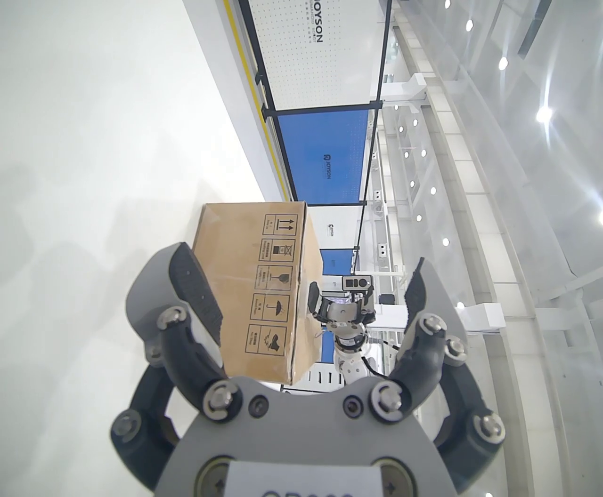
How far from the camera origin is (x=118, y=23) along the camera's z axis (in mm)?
195

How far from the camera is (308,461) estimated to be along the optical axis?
4.9 centimetres

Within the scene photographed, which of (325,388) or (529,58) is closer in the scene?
(325,388)

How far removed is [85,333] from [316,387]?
3.33 metres

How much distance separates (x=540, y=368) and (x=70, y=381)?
6789mm

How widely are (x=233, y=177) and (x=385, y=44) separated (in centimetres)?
209.8

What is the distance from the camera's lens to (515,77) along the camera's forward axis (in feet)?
14.43

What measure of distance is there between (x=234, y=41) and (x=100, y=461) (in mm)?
2329

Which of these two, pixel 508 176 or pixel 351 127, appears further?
pixel 508 176

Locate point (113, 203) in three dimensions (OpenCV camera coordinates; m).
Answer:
(-0.189, -0.043, 0.210)

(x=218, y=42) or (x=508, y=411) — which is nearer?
(x=218, y=42)

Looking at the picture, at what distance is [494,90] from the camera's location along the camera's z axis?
5.02 meters

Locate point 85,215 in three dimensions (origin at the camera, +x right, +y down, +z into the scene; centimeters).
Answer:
(-19.3, -2.9, 18.5)

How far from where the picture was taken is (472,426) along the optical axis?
59 mm

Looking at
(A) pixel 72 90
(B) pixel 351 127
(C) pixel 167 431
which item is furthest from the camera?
(B) pixel 351 127

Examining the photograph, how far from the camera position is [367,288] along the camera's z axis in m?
0.48

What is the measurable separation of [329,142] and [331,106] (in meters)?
0.40

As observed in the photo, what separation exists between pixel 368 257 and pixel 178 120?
7147 mm

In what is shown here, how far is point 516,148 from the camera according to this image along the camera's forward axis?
4684 mm

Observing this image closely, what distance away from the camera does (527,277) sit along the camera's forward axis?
4.73 m

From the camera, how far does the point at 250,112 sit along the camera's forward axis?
1978 millimetres

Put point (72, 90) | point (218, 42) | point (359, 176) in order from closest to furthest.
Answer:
point (72, 90)
point (218, 42)
point (359, 176)

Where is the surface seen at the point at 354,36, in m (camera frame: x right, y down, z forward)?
(0.353, -1.651, 1.667)
